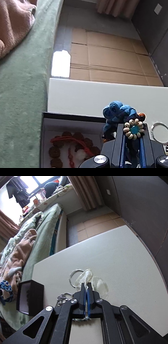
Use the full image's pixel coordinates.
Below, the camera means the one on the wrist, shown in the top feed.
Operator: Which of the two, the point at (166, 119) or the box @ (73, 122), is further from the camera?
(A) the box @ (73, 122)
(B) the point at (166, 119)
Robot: B
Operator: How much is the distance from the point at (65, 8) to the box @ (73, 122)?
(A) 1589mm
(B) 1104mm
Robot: A
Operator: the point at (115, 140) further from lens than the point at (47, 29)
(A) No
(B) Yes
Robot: A
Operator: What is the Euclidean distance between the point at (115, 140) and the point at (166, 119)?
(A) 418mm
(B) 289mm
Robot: B
